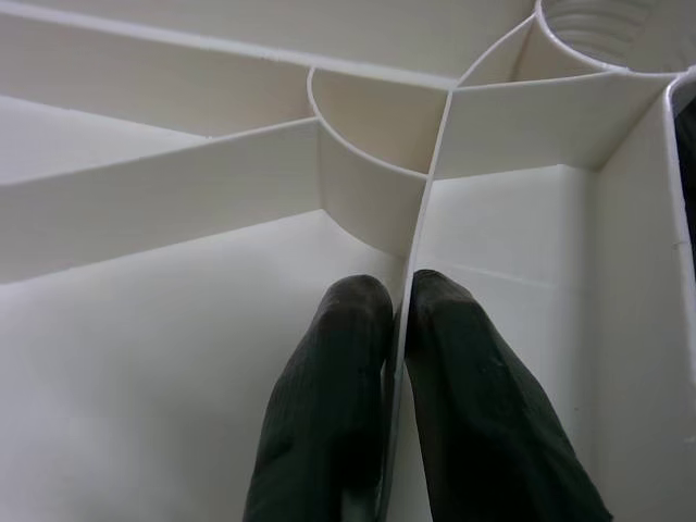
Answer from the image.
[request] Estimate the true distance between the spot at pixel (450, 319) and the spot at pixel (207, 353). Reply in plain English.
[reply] 8.4 centimetres
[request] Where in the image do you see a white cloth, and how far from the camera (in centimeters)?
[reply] This photo doesn't show any white cloth.
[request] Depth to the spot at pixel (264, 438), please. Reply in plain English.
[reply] 6.3 centimetres or so.
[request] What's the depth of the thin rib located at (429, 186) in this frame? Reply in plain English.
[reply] That's 11.8 centimetres.
